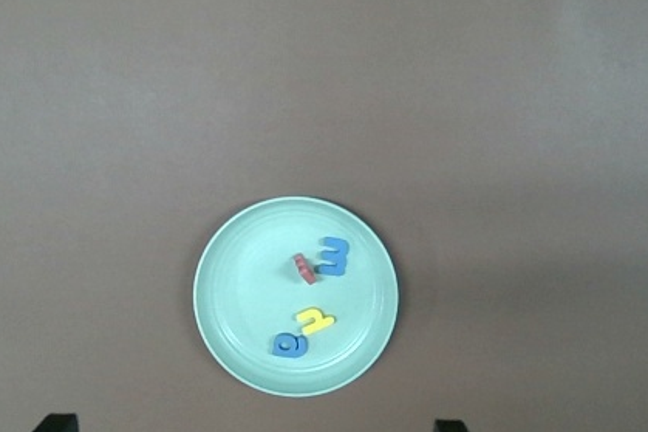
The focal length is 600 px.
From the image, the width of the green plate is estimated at 7.9 inches.
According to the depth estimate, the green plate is 24.0 inches from the camera.
